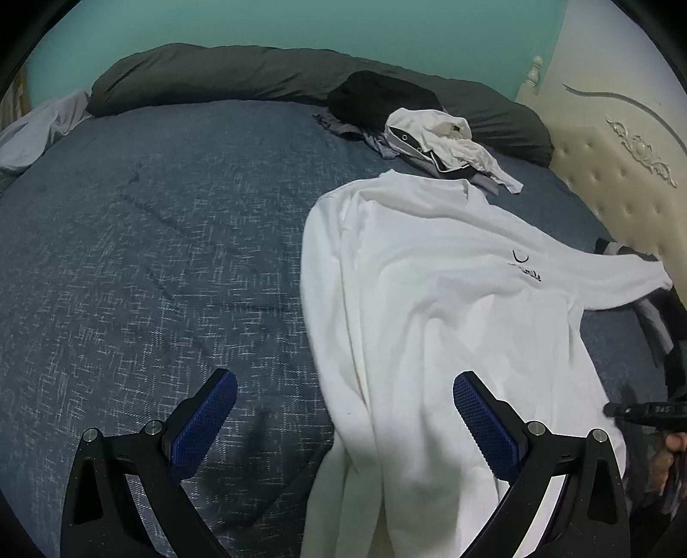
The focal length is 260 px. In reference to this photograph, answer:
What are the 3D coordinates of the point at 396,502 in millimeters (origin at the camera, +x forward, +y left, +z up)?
(115, -30, -124)

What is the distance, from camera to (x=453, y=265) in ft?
0.88

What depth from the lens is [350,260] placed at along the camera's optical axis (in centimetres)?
22.9

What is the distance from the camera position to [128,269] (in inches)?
7.31

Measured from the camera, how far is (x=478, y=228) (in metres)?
0.34

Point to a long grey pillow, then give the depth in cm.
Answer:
[241, 77], 51.6 cm

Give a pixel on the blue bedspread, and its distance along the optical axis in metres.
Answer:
(150, 258), 0.200 metres

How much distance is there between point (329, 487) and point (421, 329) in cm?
13.2

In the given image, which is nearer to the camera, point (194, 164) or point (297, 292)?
point (297, 292)

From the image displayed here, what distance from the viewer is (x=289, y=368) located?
0.18 metres

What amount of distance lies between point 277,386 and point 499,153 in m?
1.03

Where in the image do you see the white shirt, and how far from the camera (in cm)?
(451, 309), 22.7 cm

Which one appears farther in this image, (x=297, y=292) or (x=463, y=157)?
(x=463, y=157)

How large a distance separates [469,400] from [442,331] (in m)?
0.12

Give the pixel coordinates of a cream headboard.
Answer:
(623, 180)

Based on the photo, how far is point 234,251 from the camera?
8.98 inches

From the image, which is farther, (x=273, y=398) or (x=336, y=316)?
(x=336, y=316)

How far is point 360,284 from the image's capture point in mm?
214

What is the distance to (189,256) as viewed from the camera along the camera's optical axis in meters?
0.21

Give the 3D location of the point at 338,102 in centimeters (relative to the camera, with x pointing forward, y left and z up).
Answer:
(49.1, 1.4, 43.4)

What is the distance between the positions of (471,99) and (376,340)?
3.151 feet
